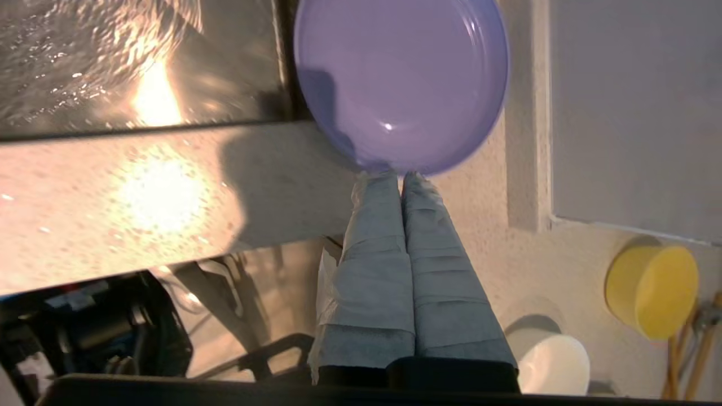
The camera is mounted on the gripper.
**distance camera point column 528, row 20
Options: 653mm | 168mm | 1287mm | 331mm**
331mm

